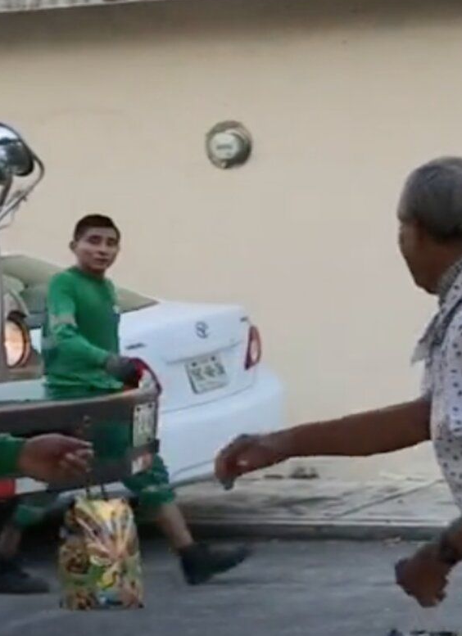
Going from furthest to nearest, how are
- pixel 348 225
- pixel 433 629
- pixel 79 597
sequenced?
pixel 348 225 → pixel 433 629 → pixel 79 597

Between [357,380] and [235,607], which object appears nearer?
[235,607]

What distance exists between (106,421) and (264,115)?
20.3 feet

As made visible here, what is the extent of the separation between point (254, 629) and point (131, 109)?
595 centimetres

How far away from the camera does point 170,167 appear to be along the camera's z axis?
14.3 m

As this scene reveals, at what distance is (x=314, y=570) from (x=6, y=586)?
5.10ft

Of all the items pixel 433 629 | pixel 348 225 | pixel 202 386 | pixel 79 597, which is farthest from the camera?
pixel 348 225

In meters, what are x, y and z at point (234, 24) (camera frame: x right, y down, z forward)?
(0.02, -1.79, 13.96)

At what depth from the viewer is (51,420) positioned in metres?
7.64

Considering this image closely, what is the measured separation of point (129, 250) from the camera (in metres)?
14.4

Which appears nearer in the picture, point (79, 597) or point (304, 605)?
point (79, 597)

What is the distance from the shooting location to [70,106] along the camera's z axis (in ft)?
47.6

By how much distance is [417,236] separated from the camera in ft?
14.4

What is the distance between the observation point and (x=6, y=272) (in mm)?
11245

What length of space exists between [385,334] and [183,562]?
13.4 feet

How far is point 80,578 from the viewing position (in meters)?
6.99

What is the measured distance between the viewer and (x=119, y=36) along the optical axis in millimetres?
14309

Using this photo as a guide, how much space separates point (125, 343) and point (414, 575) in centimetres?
647

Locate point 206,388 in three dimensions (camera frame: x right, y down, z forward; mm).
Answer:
(-118, 344, 11210)

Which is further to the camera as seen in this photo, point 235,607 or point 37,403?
point 235,607

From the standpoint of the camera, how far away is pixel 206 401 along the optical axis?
11156mm

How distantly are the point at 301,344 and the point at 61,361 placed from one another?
4.77 metres

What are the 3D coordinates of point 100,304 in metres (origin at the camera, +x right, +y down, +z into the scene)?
(-0.56, -0.06, 9.77)
